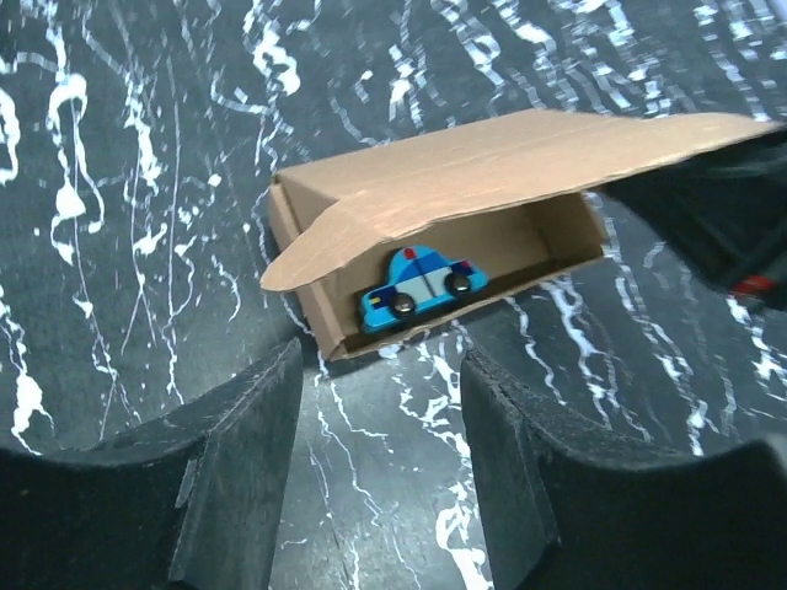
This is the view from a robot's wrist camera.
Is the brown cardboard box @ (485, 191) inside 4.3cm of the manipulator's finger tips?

no

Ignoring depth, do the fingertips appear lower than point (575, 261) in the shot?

yes

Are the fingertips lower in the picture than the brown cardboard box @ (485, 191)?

yes

